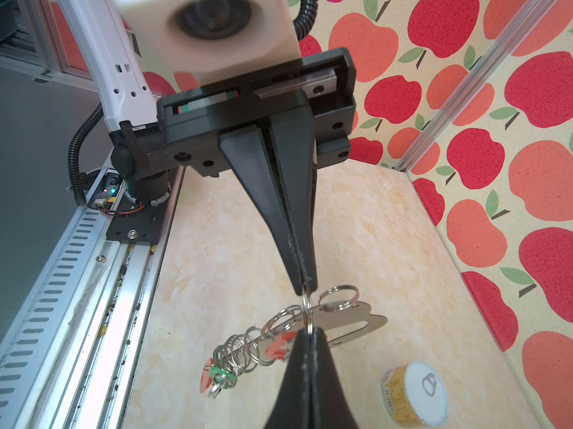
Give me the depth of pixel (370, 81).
65.0 cm.

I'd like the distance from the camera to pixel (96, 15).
30.0 cm.

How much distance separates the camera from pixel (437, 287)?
56.3 cm.

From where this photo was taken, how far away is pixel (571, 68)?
45.7 cm.

